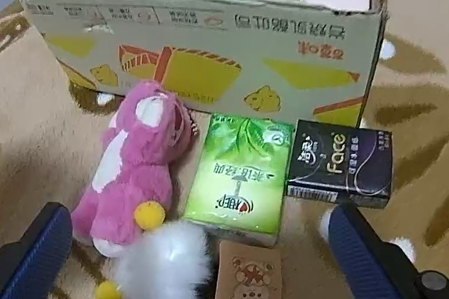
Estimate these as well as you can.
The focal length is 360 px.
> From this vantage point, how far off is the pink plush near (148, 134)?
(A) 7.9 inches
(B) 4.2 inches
A
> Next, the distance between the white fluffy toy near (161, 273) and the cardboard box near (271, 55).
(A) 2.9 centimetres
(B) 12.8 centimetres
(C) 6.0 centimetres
B
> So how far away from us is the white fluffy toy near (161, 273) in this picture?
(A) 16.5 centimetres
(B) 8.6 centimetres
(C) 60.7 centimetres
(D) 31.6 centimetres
A
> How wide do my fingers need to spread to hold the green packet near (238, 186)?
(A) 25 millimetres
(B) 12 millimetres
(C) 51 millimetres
C
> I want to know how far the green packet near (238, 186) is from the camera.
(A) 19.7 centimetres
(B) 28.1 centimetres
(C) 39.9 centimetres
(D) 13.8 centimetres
A
